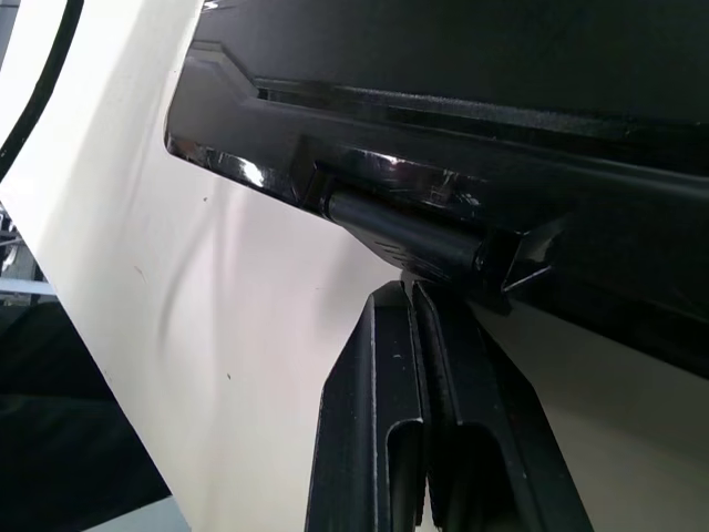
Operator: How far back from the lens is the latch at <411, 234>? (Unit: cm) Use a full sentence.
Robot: The latch at <411, 234> is at a depth of 6.6 centimetres.
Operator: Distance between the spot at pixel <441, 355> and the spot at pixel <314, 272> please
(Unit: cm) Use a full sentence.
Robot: The spot at pixel <314, 272> lies at a distance from the spot at pixel <441, 355> of about 6.0 centimetres.
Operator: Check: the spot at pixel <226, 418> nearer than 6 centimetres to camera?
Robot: No.
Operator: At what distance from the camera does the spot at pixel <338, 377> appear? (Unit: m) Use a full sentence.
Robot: The spot at pixel <338, 377> has a depth from the camera of 0.067 metres.
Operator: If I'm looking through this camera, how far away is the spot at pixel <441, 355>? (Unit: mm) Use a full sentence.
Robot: The range from the camera to the spot at pixel <441, 355> is 68 millimetres.
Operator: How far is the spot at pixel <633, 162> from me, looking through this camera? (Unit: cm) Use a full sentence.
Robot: The spot at pixel <633, 162> is at a depth of 5.4 centimetres.
